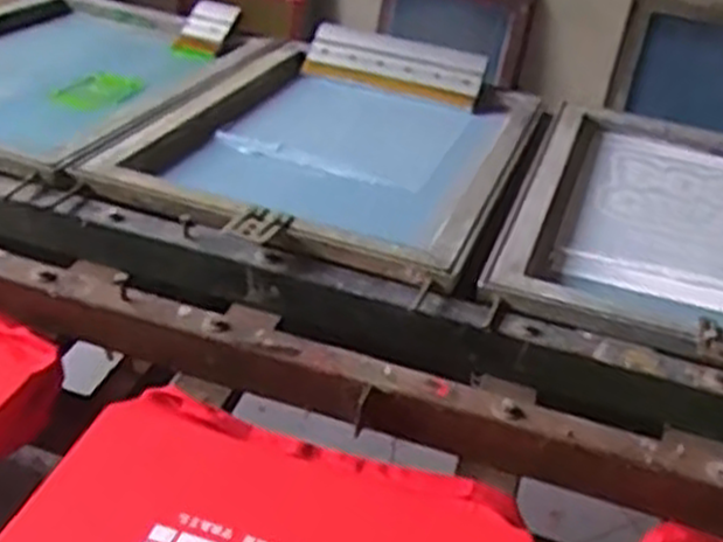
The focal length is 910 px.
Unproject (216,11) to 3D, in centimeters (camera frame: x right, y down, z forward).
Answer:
(-23.3, -41.9, 145.9)

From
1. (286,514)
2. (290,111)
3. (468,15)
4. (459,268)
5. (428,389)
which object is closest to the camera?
(286,514)

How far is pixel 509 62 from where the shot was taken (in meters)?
2.54

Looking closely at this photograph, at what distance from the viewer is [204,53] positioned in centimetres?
142.1

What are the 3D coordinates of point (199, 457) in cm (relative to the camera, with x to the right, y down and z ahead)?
(-14.4, 16.6, 80.4)

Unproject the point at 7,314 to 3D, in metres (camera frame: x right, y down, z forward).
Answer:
(-0.358, 0.044, 0.913)

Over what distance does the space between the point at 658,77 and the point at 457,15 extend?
561mm

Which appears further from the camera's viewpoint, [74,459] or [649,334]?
[649,334]

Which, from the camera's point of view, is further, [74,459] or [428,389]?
[428,389]

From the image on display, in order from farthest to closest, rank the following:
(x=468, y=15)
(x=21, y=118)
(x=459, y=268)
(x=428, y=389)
1. (x=468, y=15)
2. (x=21, y=118)
3. (x=459, y=268)
4. (x=428, y=389)

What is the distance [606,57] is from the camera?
2555mm

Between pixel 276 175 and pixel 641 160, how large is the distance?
53.7cm

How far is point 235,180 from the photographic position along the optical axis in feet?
3.66

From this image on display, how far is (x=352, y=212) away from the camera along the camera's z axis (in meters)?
1.11

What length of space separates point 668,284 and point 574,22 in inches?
66.08

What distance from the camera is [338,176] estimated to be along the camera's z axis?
3.824ft

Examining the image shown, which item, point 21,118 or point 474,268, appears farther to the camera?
point 21,118

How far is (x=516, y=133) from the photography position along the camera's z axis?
4.209 feet

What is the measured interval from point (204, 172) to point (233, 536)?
51.5cm

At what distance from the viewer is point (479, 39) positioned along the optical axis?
252.9 cm

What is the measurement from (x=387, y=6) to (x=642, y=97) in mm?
731

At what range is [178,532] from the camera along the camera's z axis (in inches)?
28.49

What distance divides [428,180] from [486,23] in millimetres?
1466
